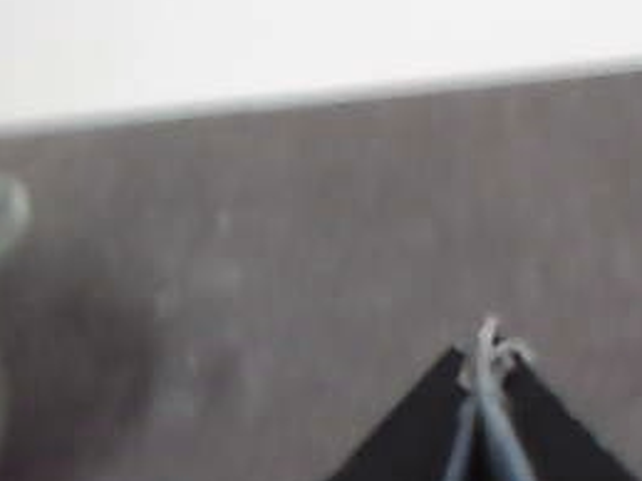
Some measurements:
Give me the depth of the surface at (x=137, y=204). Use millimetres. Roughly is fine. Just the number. 683
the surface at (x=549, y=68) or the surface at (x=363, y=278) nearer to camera surface at (x=363, y=278)
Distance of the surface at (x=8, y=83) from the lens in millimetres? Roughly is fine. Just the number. 816
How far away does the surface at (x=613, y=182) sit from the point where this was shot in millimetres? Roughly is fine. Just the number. 616
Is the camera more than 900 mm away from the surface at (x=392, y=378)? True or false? False.
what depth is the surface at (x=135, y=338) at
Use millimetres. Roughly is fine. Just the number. 548
